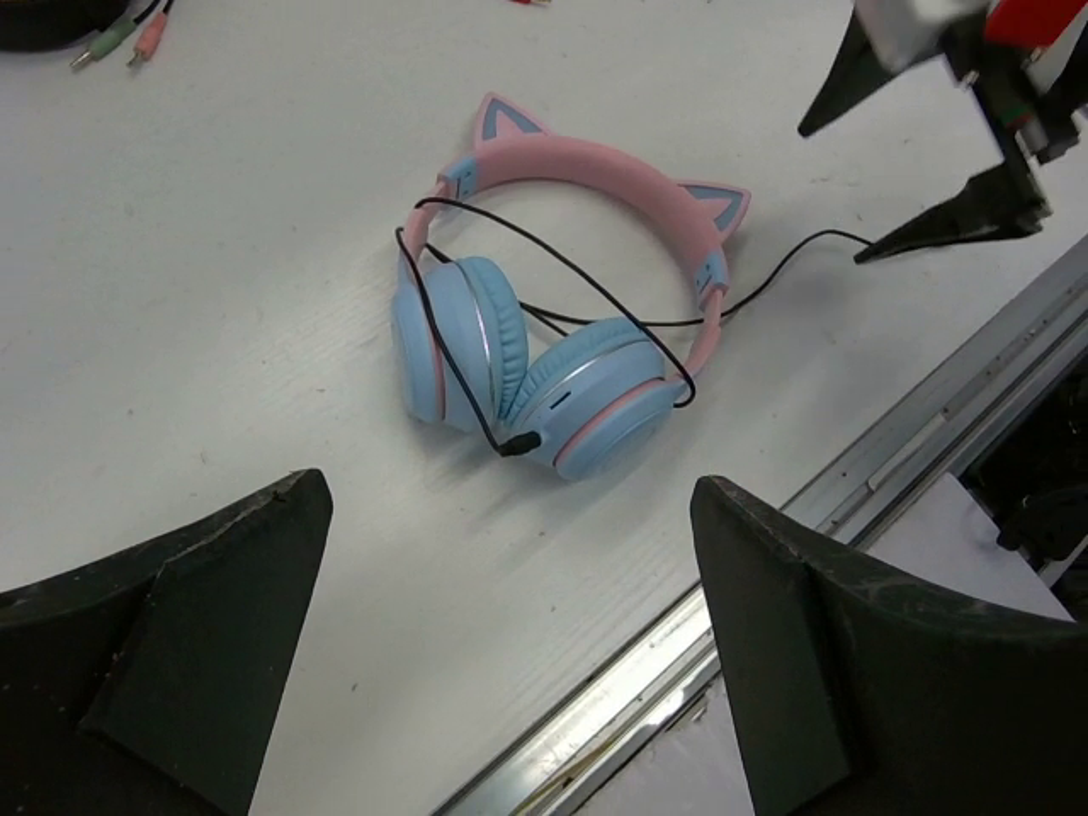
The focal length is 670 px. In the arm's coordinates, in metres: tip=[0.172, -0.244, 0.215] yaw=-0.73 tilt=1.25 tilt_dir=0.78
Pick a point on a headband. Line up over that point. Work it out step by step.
Headband: pixel (692, 213)
Where the gripper would land: (451, 585)
Gap right in the image: about 0.126 m
Gap up in the image: about 0.210 m
Image right, in the arm's axes = (cos(yaw), sin(yaw)) = (cos(-0.73), sin(-0.73)) = (0.745, -0.667)
Image up, in the arm's axes = (-sin(yaw), cos(yaw)) = (0.667, 0.745)
Move = gap right * image right + gap up * image up = 0.126 * (0.745, -0.667) + 0.210 * (0.667, 0.745) = (0.234, 0.072) m
New position = tip + move = (0.172, -0.244) + (0.234, 0.072) = (0.406, -0.172) m
Length of the move = sqrt(0.234^2 + 0.072^2) = 0.245 m
Lined up to begin with (within 0.02 m)? 0.245 >= 0.02, so no
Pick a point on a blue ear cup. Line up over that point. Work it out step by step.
Blue ear cup: pixel (595, 395)
Where the gripper would land: (451, 585)
Gap right in the image: about 0.054 m
Gap up in the image: about 0.074 m
Image right, in the arm's axes = (cos(yaw), sin(yaw)) = (cos(-0.73), sin(-0.73)) = (0.745, -0.667)
Image up, in the arm's axes = (-sin(yaw), cos(yaw)) = (0.667, 0.745)
Move = gap right * image right + gap up * image up = 0.054 * (0.745, -0.667) + 0.074 * (0.667, 0.745) = (0.090, 0.019) m
New position = tip + move = (0.172, -0.244) + (0.090, 0.019) = (0.262, -0.225) m
Length of the move = sqrt(0.090^2 + 0.019^2) = 0.092 m
Lined up to begin with (within 0.02 m)? 0.092 >= 0.02, so no
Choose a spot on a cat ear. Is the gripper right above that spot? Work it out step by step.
Cat ear: pixel (500, 119)
Where the gripper would land: (451, 585)
Gap right in the image: about 0.013 m
Gap up in the image: about 0.267 m
Image right, in the arm's axes = (cos(yaw), sin(yaw)) = (cos(-0.73), sin(-0.73)) = (0.745, -0.667)
Image up, in the arm's axes = (-sin(yaw), cos(yaw)) = (0.667, 0.745)
Move = gap right * image right + gap up * image up = 0.013 * (0.745, -0.667) + 0.267 * (0.667, 0.745) = (0.188, 0.190) m
New position = tip + move = (0.172, -0.244) + (0.188, 0.190) = (0.360, -0.054) m
Length of the move = sqrt(0.188^2 + 0.190^2) = 0.267 m
Lined up (within 0.02 m)? 0.267 >= 0.02, so no
